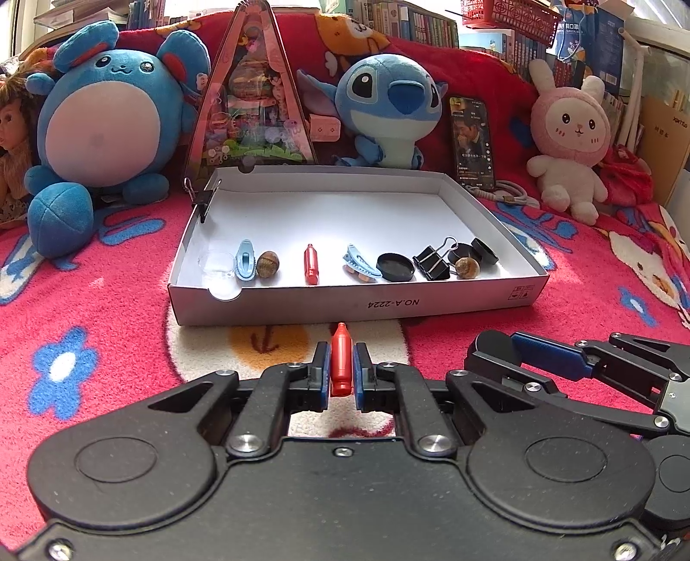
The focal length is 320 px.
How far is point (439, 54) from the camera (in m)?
0.432
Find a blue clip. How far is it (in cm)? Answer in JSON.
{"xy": [245, 259], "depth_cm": 24.4}
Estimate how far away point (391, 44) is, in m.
0.399
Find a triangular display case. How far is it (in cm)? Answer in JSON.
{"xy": [255, 99], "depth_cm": 33.3}
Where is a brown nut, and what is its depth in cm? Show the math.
Position in the image: (266, 263)
Edges: (267, 251), (267, 278)
Size in pixels = 278 - 251 = 27 px
Actual size ≈ 2.1 cm
Depth = focal length · actual size / size in pixels = 320 · 2.1 / 27 = 24.9 cm
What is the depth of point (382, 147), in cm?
39.3
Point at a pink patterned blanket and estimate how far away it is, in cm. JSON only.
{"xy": [86, 311], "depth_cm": 18.7}
